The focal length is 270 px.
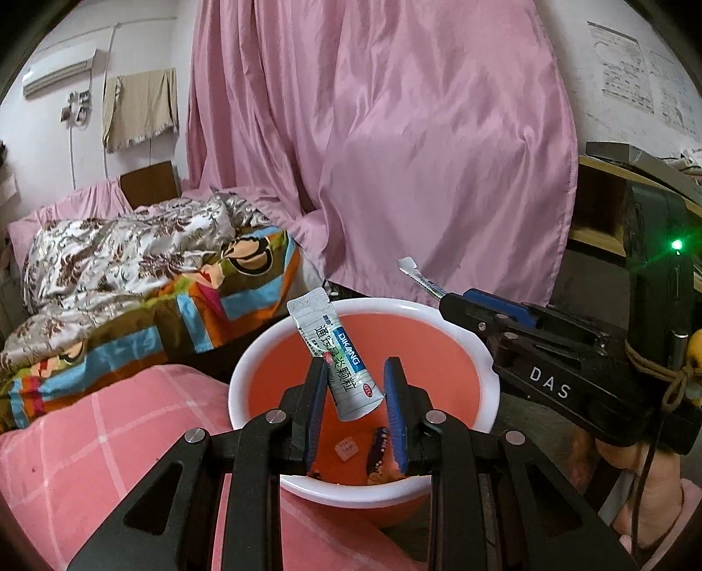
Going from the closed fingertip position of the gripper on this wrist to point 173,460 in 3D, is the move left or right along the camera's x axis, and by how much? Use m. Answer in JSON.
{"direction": "left", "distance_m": 0.050}

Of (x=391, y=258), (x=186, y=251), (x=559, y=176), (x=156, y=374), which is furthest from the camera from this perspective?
(x=186, y=251)

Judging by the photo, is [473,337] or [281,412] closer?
[281,412]

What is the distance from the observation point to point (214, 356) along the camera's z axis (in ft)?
1.942

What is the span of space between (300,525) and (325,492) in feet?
0.104

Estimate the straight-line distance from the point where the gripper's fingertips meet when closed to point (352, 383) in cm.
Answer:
1.4

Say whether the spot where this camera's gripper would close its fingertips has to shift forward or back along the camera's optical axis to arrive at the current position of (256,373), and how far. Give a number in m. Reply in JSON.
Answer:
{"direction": "forward", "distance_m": 0.152}

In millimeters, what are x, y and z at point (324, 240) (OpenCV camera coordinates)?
(-69, -137, 652)

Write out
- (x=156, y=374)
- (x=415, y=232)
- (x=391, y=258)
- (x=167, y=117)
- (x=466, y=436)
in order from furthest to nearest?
(x=167, y=117), (x=391, y=258), (x=415, y=232), (x=156, y=374), (x=466, y=436)

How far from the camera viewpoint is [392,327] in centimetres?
37.2

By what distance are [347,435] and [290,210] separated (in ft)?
2.888

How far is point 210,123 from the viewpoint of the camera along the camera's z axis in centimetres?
113.6

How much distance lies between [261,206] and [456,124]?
0.850m

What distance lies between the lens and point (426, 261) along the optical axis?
52.0 centimetres

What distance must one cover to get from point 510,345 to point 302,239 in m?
0.680

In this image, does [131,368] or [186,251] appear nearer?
[131,368]

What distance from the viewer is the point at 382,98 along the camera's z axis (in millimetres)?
489

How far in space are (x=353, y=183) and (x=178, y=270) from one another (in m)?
0.557

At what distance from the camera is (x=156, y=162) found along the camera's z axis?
175.7 cm

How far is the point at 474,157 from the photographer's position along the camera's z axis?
37.6 cm

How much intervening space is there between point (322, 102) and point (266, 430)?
88.8 centimetres

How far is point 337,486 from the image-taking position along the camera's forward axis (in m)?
0.157

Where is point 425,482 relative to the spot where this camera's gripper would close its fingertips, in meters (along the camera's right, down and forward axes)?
(0.052, 0.098, 0.022)

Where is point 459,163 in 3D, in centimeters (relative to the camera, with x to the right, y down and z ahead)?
(18.4, -22.7, 39.6)

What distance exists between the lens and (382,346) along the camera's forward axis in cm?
38.4

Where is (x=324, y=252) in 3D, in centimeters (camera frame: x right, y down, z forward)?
(-7.0, -10.7, 65.9)

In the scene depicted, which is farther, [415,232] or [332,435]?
[415,232]
